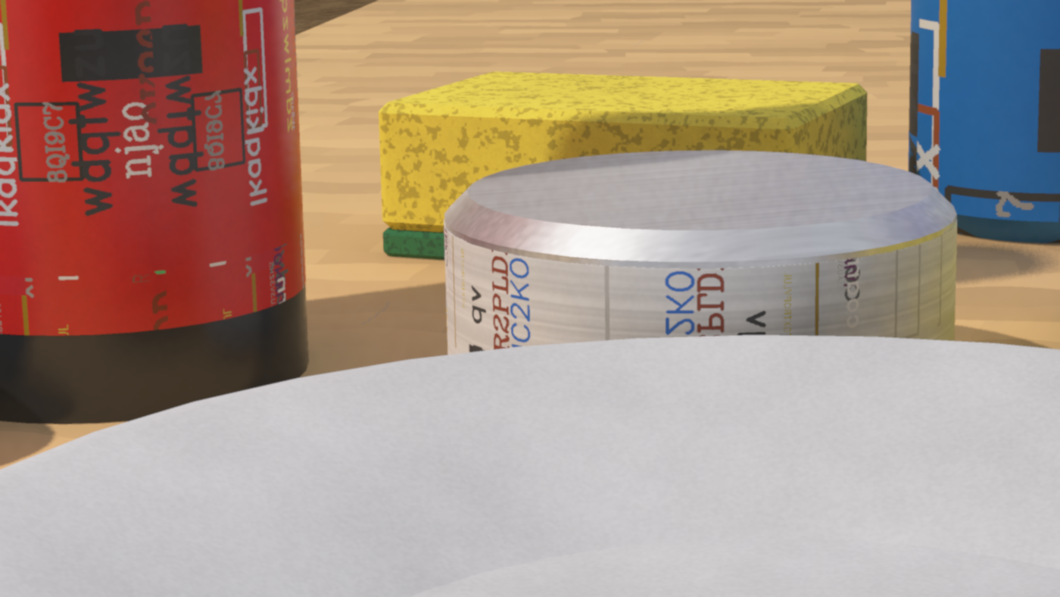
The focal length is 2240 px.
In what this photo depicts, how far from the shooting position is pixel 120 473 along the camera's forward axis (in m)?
0.278

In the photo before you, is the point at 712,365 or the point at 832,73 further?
the point at 832,73

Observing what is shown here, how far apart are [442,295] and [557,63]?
1.319 feet

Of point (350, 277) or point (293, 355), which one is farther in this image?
point (350, 277)

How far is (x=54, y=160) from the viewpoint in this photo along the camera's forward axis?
0.358 m

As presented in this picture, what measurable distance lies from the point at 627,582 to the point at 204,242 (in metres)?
0.121

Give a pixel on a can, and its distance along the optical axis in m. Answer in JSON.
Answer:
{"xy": [698, 251], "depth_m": 0.334}

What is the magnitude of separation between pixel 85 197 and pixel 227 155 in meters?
0.025

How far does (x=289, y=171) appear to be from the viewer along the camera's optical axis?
0.385 metres

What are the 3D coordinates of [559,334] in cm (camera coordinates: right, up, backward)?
(0.5, -0.6, -34.3)

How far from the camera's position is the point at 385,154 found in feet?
1.610

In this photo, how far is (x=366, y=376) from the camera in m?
0.313

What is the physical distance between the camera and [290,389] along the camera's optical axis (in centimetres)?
30.6

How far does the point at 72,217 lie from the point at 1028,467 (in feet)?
0.516

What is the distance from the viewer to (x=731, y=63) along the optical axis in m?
0.837

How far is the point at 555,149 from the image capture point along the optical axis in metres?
0.474

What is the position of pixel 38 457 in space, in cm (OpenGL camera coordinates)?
(-6.1, -2.0, -27.6)

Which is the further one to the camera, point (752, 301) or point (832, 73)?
point (832, 73)
